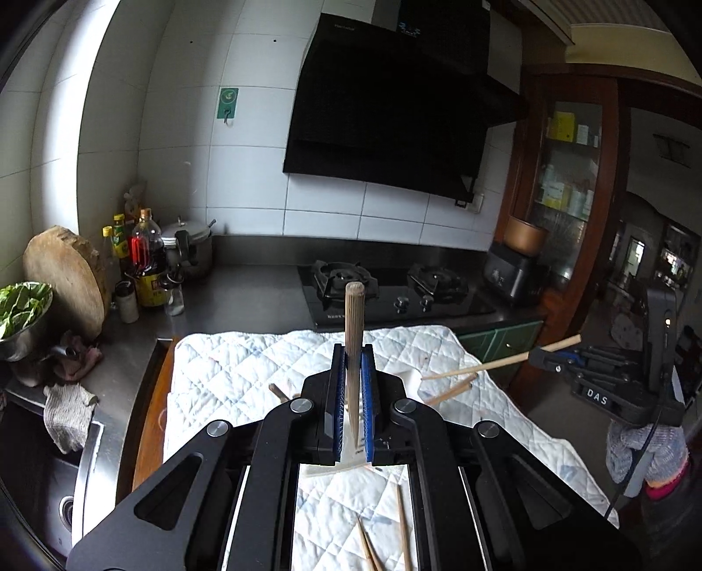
(1) Find the distance between the surface at <482, 418> and the camera. Give it in inches. Leave out the unit.
Solution: 19.0
(2) Find the distance between the surface at <541, 372> and the camera. Give it in inches. Leave out the unit.
Solution: 44.7
(3) Find the distance between the surface at <408, 178> and the camera. Give it in inches. Leave out the unit.
Solution: 43.2
(4) Find the distance between the surface at <141, 407> and the camera. Give it in inches. Leave out the unit.
Solution: 15.2
(5) Find the distance between the surface at <254, 271> and the camera. Give it in inches. Leave out the unit.
Solution: 40.5
